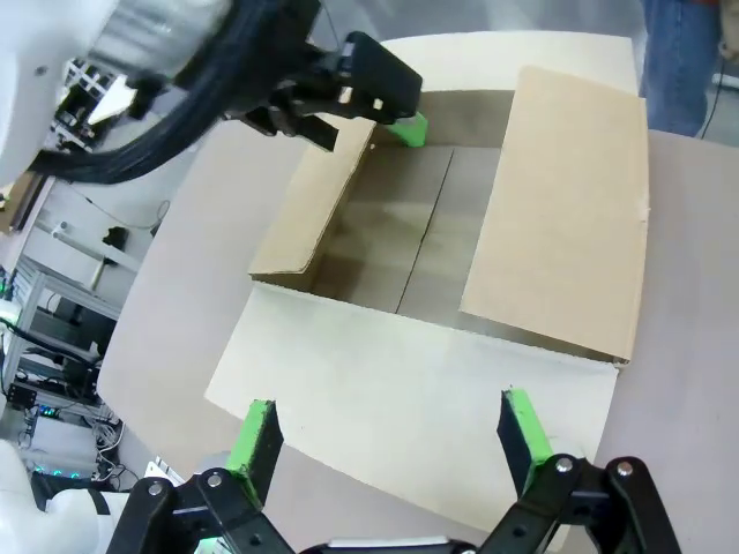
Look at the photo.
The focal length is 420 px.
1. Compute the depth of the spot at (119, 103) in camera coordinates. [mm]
1216 mm
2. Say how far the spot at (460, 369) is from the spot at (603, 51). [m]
0.37 m
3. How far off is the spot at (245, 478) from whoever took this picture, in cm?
10 cm
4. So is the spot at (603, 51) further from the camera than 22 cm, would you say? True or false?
true
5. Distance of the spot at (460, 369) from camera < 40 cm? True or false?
true
